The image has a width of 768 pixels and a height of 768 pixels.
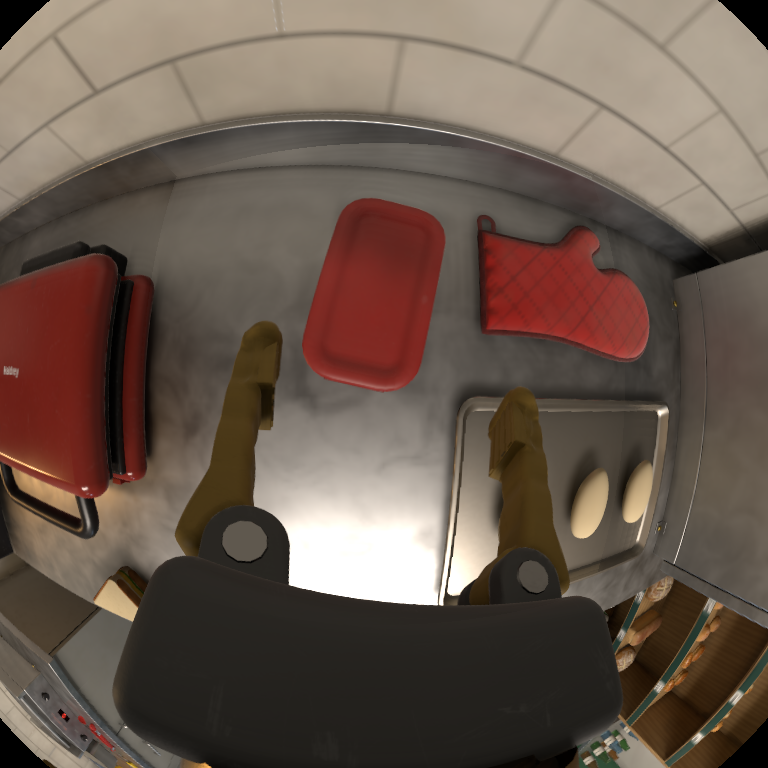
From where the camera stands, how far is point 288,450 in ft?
0.980

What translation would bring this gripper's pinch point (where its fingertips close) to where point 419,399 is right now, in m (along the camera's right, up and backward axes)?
(0.032, -0.018, -0.178)

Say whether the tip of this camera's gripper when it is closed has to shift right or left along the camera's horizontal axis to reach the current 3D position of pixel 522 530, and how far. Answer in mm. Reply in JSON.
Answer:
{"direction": "right", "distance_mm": 34}

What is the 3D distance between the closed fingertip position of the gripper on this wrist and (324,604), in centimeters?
10.6

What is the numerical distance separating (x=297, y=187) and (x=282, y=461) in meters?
0.311

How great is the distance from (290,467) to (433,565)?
0.659 feet

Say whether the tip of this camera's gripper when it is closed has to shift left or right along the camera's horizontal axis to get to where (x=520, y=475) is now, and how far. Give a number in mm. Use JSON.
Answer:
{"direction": "right", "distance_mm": 42}

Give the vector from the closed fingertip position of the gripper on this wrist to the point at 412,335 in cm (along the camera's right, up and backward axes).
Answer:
(1.8, 3.7, -10.9)

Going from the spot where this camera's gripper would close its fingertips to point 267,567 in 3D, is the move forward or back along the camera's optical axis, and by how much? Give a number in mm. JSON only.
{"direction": "back", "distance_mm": 89}

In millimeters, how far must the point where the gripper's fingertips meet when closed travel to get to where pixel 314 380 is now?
182

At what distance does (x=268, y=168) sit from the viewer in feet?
0.971

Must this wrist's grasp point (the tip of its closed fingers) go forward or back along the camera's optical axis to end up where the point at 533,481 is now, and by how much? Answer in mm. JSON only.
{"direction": "back", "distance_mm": 46}

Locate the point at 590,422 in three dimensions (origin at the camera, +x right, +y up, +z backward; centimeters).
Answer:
(27.0, -5.0, -33.6)

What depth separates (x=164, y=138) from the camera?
20.4 centimetres

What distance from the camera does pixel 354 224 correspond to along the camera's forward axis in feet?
0.797

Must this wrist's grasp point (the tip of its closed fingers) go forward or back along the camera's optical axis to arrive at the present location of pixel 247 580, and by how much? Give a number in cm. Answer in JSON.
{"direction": "back", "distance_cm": 10.0}

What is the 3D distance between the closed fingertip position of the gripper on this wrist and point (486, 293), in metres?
0.216

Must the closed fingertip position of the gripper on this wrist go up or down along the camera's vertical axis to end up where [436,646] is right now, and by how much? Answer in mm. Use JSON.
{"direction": "down", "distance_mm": 40}

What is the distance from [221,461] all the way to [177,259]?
0.342m

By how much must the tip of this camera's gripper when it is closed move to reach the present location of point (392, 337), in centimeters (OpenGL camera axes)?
(0.2, 3.6, -11.1)
